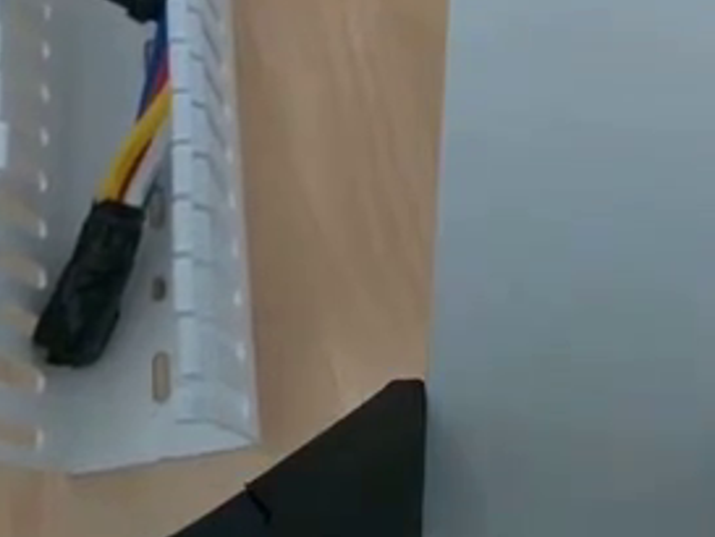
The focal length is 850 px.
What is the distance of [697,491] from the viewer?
3.78 inches

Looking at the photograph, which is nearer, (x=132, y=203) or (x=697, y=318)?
(x=697, y=318)

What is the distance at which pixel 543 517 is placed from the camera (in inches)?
3.92

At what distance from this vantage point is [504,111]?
0.102 metres

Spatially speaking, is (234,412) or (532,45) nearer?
(532,45)

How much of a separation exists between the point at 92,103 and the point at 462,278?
0.208 meters

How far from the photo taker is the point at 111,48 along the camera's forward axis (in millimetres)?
289

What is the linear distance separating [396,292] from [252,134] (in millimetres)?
68

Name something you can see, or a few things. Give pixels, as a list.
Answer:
- cables (140,140)
- white slotted channel (202,195)

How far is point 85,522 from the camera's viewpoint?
0.782 ft

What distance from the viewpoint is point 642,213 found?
9.8 centimetres

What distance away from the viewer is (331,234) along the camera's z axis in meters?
0.256

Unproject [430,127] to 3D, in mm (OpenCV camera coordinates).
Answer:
(23, -43, 263)

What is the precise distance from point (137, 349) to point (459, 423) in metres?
0.166

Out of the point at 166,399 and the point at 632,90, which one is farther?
the point at 166,399

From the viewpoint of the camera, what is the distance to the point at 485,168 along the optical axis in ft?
0.335

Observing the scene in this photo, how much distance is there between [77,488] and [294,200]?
9.6 cm

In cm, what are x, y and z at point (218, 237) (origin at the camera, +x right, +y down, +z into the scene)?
(-3.5, -0.8, 23.7)
